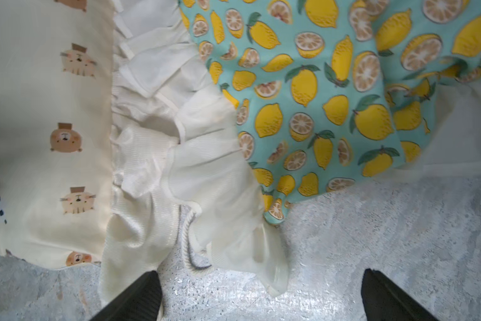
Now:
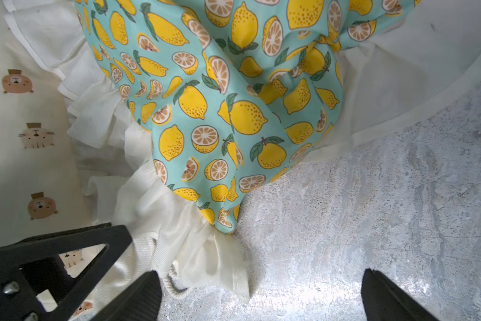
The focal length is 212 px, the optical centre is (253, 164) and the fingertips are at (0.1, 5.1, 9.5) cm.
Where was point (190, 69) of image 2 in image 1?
[308, 53]
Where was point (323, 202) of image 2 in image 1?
[377, 220]
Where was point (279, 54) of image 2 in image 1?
[417, 71]
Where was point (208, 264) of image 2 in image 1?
[255, 251]
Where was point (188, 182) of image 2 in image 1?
[270, 165]
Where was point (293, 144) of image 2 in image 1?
[403, 161]
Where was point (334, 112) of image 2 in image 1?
[424, 140]
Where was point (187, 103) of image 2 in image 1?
[299, 86]
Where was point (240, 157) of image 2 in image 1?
[347, 157]
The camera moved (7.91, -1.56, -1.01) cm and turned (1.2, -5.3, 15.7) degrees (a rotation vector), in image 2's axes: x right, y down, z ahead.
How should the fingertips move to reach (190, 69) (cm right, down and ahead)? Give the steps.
Match in image 1: (308, 53)
Lens distortion: small
With the camera's turn undone = (308, 53) rotated by (-1.2, 5.3, -15.7) degrees = (296, 43)
Disparity in x = 296 - 190 = 106 px
Pixels from centre = 296 - 253 = 43 px
Depth = (focal length * move right - pixels from centre * move ahead) / disparity = (212 * 7.91 - 43 * (-1.01)) / 106 = (1676.92 - (-43.43)) / 106 = 1720.35 / 106 = 16.2 cm
Right of the camera ≈ -4.8 cm
Down from the camera ≈ -6.8 cm
From the fingertips = (right, down, depth) - fingertips = (-4.8, -6.8, 16.2) - (0.1, 5.1, 9.5) = (-4.9, -11.9, 6.7) cm
Would closing now pinch that exact spot? no
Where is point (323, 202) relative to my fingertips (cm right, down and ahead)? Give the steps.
Match in image 1: (377, 220)
Lens distortion: small
With the camera's turn undone = (377, 220) rotated by (-1.2, 5.3, -15.7) degrees = (418, 188)
Disparity in x = 418 - 323 = 95 px
Pixels from centre = 418 - 253 = 165 px
Depth = (focal length * move right - pixels from centre * move ahead) / disparity = (212 * 7.91 - 165 * (-1.01)) / 95 = (1676.92 - (-166.65)) / 95 = 1843.57 / 95 = 19.4 cm
Right of the camera ≈ 6.5 cm
Down from the camera ≈ 3.3 cm
From the fingertips = (right, down, depth) - fingertips = (6.5, 3.3, 19.4) - (0.1, 5.1, 9.5) = (6.4, -1.8, 9.9) cm
Would closing now pinch that exact spot? no
